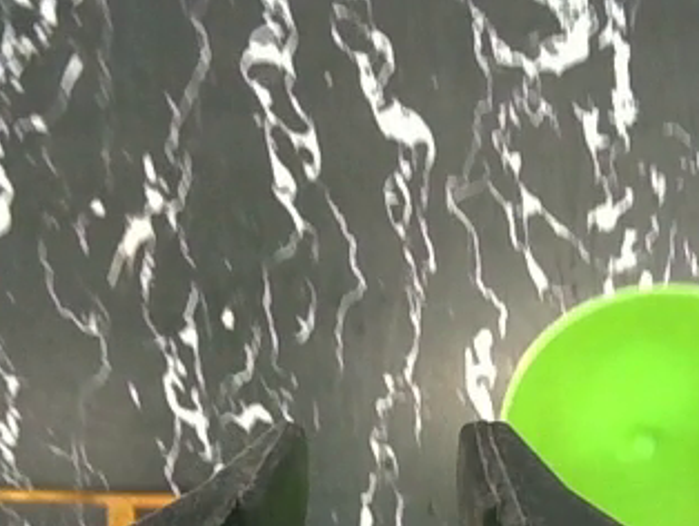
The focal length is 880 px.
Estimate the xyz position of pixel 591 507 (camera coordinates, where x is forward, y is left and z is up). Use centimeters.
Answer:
(9.7, -2.8, -2.8)

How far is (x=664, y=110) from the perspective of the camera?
0.379m

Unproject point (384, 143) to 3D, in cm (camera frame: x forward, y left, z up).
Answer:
(41.3, -1.7, 5.5)

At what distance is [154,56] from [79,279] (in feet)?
0.383

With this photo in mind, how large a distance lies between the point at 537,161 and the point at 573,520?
1.027ft

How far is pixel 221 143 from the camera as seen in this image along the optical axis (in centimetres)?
43.7

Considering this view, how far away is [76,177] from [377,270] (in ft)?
0.538

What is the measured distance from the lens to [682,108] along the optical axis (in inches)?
14.85

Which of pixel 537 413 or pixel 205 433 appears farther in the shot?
pixel 205 433

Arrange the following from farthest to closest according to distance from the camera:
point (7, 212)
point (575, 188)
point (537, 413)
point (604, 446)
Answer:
1. point (7, 212)
2. point (575, 188)
3. point (604, 446)
4. point (537, 413)

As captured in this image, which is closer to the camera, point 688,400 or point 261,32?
point 688,400

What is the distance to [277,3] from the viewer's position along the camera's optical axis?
1.448ft

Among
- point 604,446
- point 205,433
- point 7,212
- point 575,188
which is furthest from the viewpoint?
point 7,212

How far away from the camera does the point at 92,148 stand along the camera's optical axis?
457mm

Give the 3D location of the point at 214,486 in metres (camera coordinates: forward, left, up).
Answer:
(0.108, 0.017, -0.028)

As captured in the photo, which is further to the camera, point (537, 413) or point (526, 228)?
point (526, 228)

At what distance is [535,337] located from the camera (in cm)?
37.8

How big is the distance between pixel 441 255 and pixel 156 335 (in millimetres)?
143

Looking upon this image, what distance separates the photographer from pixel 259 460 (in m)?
0.120

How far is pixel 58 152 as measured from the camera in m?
0.462

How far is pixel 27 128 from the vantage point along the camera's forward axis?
469 mm

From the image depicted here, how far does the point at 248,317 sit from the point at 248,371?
0.082ft

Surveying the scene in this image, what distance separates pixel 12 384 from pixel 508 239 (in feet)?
0.837
